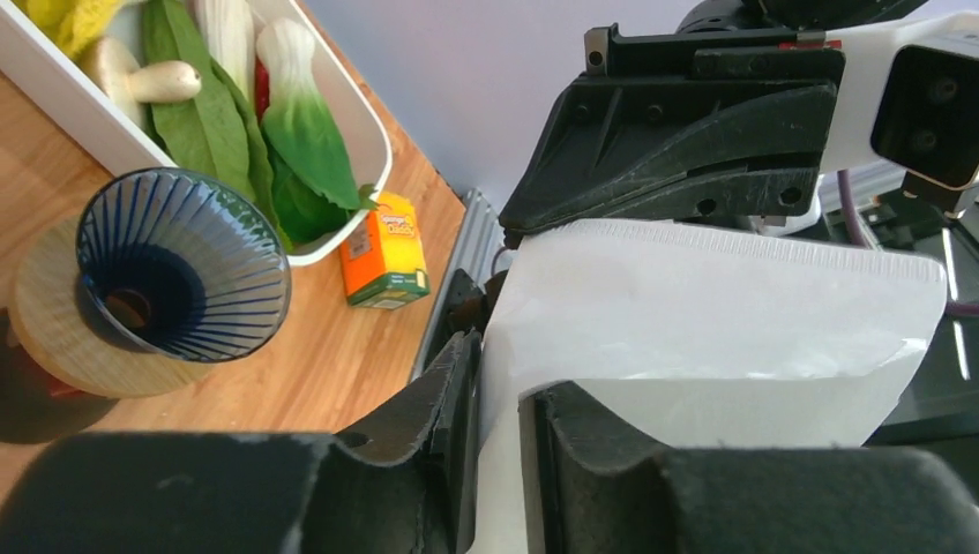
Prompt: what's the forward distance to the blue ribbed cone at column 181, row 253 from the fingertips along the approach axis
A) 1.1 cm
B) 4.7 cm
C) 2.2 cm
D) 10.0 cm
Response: D) 10.0 cm

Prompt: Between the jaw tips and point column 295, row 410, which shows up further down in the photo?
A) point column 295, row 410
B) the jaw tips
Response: A) point column 295, row 410

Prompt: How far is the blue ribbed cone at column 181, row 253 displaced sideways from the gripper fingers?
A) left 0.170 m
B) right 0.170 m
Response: A) left 0.170 m

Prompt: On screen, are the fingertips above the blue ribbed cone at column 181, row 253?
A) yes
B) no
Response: B) no

